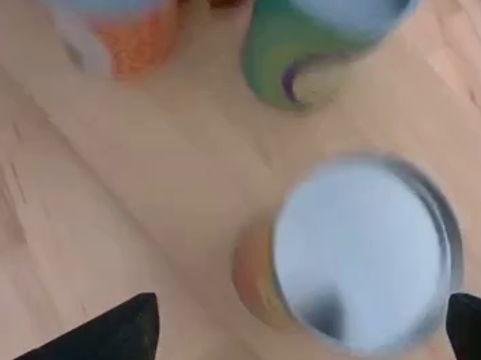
gripper translation to the green can seen at (318, 25): 1 cm to the right, 7 cm up, 10 cm forward.
